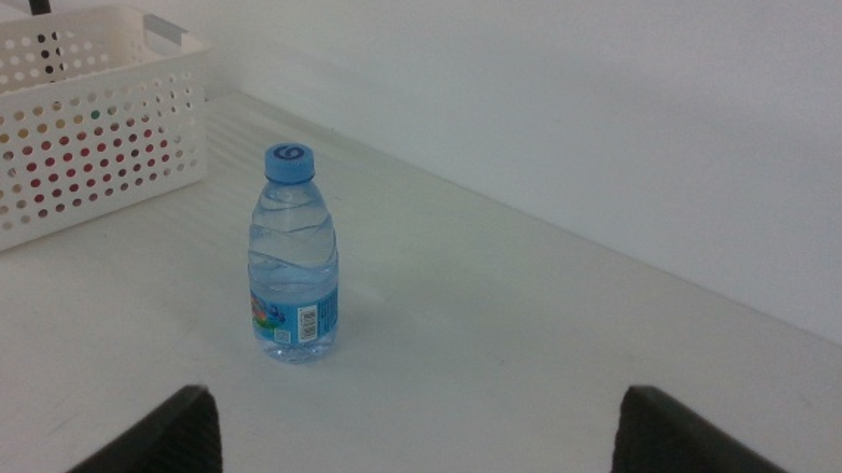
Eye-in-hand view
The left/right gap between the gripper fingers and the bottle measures 3 inches to the left.
